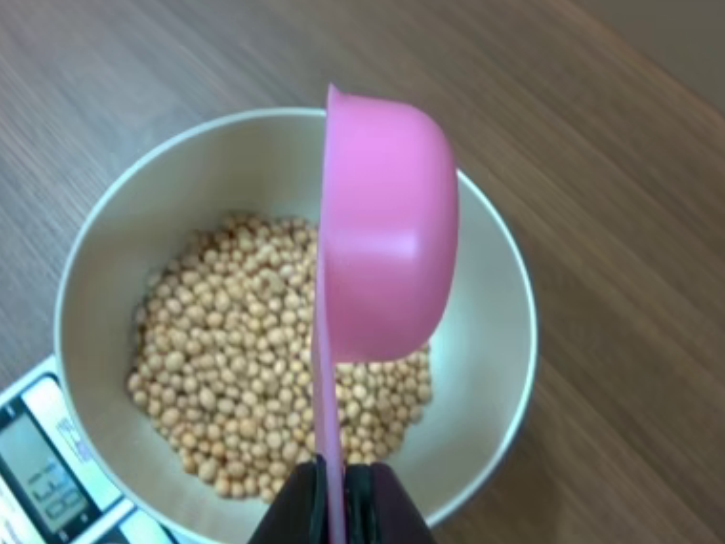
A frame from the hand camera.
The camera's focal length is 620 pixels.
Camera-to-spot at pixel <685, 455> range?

31.6 cm.

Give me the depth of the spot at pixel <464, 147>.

38.3 cm.

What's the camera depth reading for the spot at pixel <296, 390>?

25.7 cm.

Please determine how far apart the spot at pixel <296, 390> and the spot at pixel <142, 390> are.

6.2 cm.

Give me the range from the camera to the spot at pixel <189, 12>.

40.4 cm.

